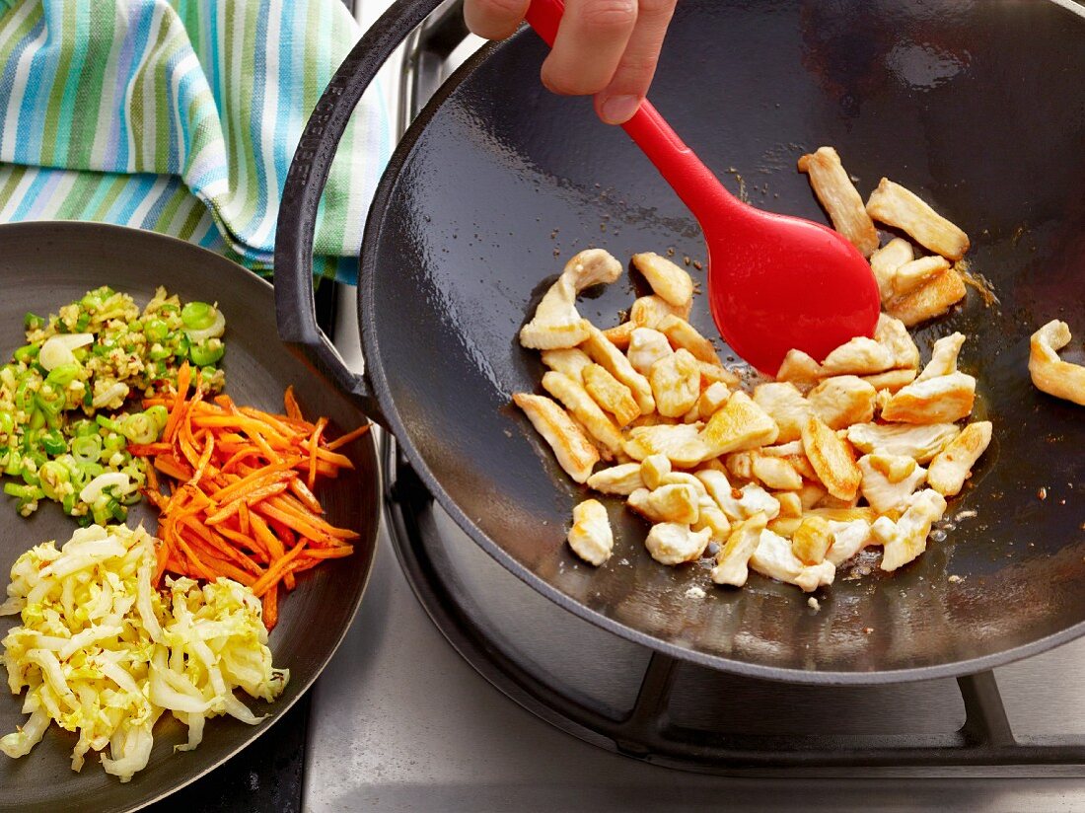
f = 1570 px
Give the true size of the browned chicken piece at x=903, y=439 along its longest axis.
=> I'd put the browned chicken piece at x=903, y=439 at 1.6 inches.
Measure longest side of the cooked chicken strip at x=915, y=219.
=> Best guess, 1.7 inches.
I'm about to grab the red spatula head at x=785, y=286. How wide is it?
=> 2.7 inches, roughly.
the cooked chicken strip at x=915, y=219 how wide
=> Just about 0.5 inches.
